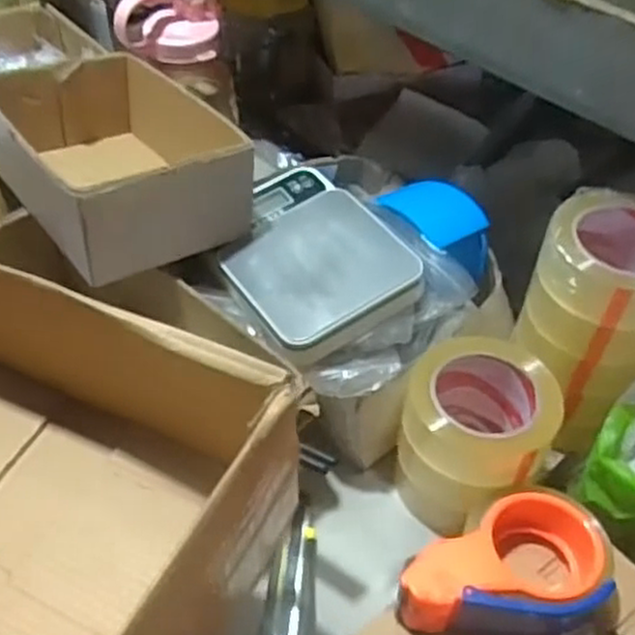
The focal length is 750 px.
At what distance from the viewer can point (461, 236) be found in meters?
0.679

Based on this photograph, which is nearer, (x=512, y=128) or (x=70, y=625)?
(x=70, y=625)

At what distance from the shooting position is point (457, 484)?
0.571 metres

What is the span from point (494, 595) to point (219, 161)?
0.397m

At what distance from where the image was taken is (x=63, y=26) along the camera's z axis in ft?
3.238

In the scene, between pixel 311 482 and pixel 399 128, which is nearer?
pixel 311 482

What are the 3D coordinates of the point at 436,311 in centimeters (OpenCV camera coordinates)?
(10.6, -0.5, 66.9)

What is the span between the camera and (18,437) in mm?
504

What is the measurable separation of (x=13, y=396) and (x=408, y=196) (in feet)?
1.302

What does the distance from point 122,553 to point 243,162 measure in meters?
0.349

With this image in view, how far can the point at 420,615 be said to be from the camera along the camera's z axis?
0.488 meters

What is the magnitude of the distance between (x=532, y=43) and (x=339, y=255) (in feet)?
0.752

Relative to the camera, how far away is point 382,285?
0.642 meters

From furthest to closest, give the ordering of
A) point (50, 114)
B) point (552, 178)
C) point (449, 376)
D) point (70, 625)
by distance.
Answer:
point (552, 178) > point (50, 114) > point (449, 376) > point (70, 625)

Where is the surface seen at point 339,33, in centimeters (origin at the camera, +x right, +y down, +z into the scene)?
(3.0, -38.8, 103.4)

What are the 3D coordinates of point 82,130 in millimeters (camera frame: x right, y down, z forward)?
(-248, -197, 794)

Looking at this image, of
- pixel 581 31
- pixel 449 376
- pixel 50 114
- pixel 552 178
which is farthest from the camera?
pixel 552 178

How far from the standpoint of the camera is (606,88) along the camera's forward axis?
0.566 m

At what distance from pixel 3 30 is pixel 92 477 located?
71.8 cm

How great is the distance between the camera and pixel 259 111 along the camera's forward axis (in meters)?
1.022

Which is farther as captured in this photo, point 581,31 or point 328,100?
point 328,100

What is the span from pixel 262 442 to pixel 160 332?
9.4 cm

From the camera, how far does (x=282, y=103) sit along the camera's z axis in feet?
3.378
